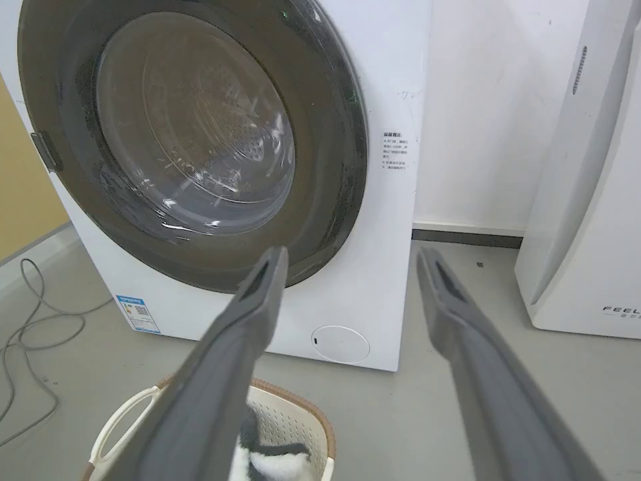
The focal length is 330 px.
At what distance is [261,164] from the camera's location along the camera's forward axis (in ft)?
1.64

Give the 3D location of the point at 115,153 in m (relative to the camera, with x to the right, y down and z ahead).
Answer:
(-0.310, -0.133, 0.516)

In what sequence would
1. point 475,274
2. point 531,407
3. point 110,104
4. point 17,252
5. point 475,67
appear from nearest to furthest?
1. point 531,407
2. point 110,104
3. point 475,67
4. point 475,274
5. point 17,252

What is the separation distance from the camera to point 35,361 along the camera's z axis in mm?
774

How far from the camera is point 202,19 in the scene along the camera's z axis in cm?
36.2

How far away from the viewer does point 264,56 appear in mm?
357

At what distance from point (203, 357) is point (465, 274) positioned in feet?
3.02

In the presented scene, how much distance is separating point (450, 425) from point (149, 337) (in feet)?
2.24

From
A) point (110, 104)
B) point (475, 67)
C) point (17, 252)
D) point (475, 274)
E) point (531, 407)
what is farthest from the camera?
point (17, 252)

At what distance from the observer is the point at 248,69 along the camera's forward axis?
411mm

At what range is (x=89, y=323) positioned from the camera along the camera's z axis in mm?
863

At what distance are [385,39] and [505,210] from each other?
746 mm

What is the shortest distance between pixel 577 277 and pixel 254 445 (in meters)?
0.64

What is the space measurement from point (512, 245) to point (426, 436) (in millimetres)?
654

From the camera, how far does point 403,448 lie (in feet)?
1.78

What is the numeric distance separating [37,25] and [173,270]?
366 millimetres

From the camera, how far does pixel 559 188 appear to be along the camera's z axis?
60.0cm

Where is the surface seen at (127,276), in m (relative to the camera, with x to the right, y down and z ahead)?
(-0.375, 0.069, 0.667)

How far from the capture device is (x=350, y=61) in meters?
0.34

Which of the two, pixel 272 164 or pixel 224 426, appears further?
pixel 272 164

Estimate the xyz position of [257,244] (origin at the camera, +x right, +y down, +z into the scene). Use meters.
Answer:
(-0.093, 0.005, 0.500)

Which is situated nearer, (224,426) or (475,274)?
(224,426)

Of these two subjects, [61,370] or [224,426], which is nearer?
[224,426]
